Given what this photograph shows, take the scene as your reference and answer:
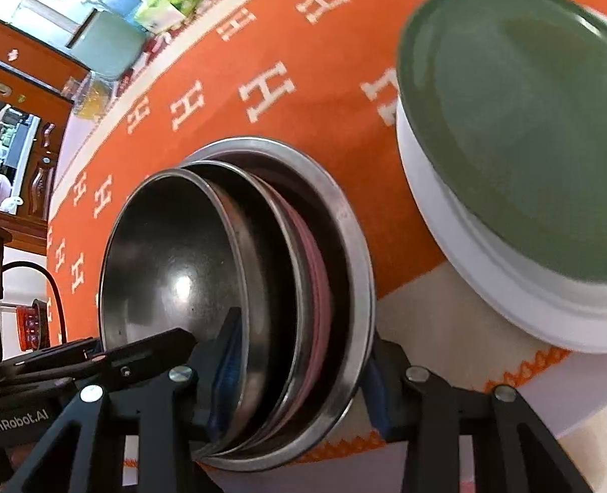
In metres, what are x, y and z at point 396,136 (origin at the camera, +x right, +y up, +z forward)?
(0.054, 0.064, 0.166)

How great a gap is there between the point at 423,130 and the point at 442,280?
7.3 cm

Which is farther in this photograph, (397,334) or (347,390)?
(397,334)

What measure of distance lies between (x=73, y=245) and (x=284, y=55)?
0.390 metres

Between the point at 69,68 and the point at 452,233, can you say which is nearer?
the point at 452,233

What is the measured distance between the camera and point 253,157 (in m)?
0.126

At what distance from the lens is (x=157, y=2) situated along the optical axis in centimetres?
32.1

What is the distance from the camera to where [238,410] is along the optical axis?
0.079 metres

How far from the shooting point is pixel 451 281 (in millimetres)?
138

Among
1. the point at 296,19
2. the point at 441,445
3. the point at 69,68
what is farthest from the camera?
the point at 69,68

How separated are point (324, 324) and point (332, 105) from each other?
155mm

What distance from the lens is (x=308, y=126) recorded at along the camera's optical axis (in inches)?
7.77

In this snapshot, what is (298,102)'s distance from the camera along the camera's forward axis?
0.206m

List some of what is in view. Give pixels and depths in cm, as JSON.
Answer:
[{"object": "white plate", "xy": [497, 281], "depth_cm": 11.4}, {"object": "green plate", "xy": [542, 130], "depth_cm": 9.4}]

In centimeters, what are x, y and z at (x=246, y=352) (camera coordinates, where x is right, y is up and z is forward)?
(-1.6, -3.0, 8.2)

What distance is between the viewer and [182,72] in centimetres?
30.5

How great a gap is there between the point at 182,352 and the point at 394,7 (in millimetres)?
284

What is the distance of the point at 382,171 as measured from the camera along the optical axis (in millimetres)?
166
